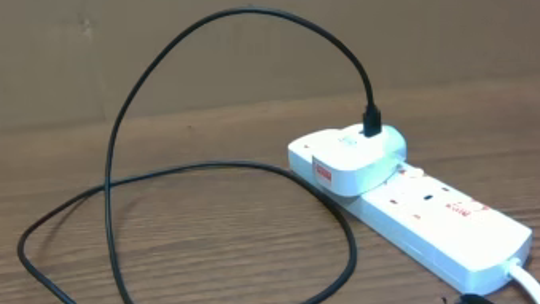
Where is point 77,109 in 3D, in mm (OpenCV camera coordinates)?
(-242, -54, 623)

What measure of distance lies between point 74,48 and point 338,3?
1.021ft

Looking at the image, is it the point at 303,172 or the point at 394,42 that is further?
the point at 394,42

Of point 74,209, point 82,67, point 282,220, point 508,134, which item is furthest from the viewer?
point 82,67

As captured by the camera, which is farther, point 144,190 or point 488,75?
point 488,75

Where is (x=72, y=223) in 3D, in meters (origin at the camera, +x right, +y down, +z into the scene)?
(-0.174, 0.063, 0.439)

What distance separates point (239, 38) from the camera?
0.60 metres

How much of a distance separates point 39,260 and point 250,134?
25.3cm

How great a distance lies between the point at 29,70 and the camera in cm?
59.6

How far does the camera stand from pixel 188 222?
0.43 m

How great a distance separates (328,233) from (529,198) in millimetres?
156

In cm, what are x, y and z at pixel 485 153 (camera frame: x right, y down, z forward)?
(18.8, 0.1, 48.8)

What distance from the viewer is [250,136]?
0.56 metres

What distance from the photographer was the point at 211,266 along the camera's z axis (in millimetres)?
380

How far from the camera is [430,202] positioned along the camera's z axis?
0.38m

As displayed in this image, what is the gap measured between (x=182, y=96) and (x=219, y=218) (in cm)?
23.8

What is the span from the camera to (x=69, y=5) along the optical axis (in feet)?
1.85

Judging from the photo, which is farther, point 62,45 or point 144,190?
point 62,45

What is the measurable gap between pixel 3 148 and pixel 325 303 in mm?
437

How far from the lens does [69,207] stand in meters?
0.46

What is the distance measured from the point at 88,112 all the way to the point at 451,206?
439 millimetres

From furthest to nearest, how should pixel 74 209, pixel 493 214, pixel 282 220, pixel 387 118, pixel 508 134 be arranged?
pixel 387 118 → pixel 508 134 → pixel 74 209 → pixel 282 220 → pixel 493 214

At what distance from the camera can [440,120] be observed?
1.806 ft
